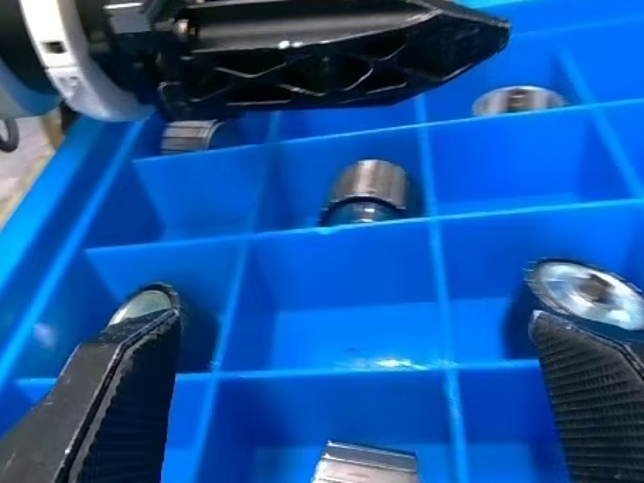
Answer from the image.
- Which one is deeper in the image, the spot at pixel (211, 432) or the spot at pixel (564, 383)?
- the spot at pixel (211, 432)
- Could you check which is nearer to the camera, the spot at pixel (247, 252) or the spot at pixel (376, 462)?
- the spot at pixel (376, 462)
- The spot at pixel (247, 252) from the spot at pixel (27, 363), distance (inches)?
- approx. 2.5 inches
- How much distance separates the camera from the spot at pixel (27, 363) (inches)?
- approx. 5.3 inches
